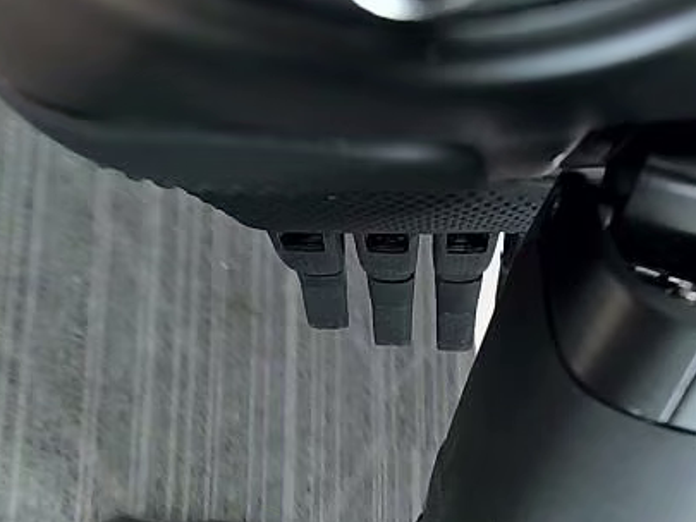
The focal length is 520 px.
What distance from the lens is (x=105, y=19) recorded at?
2.18 inches

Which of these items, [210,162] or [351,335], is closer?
[210,162]

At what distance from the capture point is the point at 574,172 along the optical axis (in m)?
0.06

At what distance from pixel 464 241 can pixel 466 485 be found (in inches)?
2.85

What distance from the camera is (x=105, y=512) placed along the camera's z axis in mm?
529

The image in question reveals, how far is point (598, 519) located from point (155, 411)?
1.884 ft

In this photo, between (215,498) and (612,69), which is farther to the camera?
(215,498)

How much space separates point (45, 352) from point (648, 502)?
23.69 inches

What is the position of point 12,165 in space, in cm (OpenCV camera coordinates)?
(-31.9, -8.7, 58.7)

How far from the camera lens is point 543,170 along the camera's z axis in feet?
0.21

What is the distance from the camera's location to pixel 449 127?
0.186 ft

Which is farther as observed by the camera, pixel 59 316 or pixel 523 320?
pixel 59 316

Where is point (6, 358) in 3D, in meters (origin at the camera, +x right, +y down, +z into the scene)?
(-0.317, 0.096, 0.545)

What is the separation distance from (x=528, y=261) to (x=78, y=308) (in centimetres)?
58.9

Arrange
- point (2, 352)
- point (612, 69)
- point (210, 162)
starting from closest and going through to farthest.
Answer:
point (612, 69), point (210, 162), point (2, 352)

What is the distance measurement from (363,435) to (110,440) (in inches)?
10.34

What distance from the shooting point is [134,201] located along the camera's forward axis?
0.61 meters

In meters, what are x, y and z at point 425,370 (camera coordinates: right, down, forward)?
(0.100, 0.144, 0.668)

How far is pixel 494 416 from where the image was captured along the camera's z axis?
0.200ft

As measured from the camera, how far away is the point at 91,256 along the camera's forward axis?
0.59m

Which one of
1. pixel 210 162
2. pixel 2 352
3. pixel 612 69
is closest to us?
pixel 612 69

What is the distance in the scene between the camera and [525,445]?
0.06 metres

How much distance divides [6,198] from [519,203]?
60.4 cm
